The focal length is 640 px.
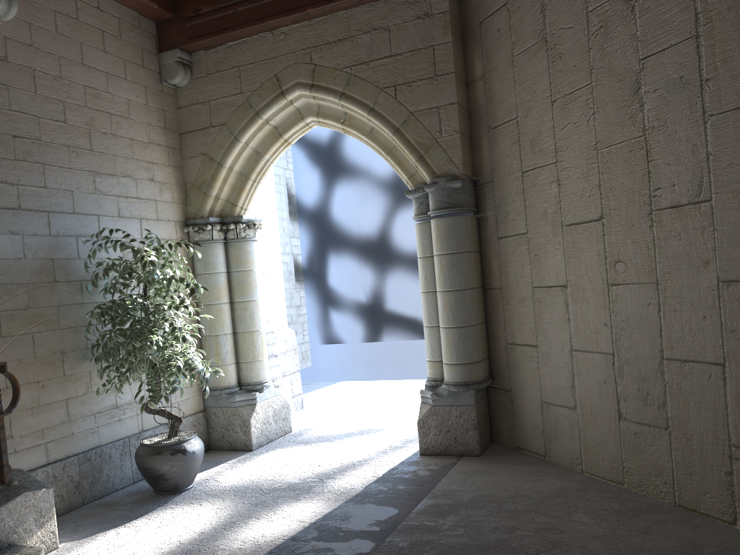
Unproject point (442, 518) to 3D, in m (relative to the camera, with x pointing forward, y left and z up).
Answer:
(3.05, -0.35, -1.00)

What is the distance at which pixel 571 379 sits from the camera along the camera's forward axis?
3.53 metres

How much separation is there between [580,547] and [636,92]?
2.01m

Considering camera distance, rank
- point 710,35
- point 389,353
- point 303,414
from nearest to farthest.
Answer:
point 710,35 → point 303,414 → point 389,353

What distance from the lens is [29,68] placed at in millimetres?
3623

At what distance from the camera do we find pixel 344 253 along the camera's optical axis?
6.37 meters

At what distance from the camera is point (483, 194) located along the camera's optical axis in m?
4.15

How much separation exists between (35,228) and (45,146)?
1.63 feet

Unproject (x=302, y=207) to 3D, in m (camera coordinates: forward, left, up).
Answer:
(6.52, 0.69, 1.02)

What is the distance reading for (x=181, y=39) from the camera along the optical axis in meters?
4.54

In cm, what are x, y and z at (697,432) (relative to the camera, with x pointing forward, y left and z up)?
(279, -143, -55)

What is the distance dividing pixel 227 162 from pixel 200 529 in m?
2.61

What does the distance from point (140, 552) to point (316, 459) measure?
1508 millimetres

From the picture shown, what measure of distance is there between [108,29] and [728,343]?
4053 mm

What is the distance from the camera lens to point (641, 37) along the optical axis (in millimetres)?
2864

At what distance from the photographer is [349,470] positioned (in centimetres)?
397

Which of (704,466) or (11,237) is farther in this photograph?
(11,237)

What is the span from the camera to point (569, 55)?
3.30m

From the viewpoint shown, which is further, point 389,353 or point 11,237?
point 389,353

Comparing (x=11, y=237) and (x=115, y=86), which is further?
(x=115, y=86)

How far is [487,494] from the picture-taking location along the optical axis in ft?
10.9

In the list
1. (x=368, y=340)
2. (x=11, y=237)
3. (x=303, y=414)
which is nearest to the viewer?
(x=11, y=237)

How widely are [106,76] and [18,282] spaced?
1540 mm
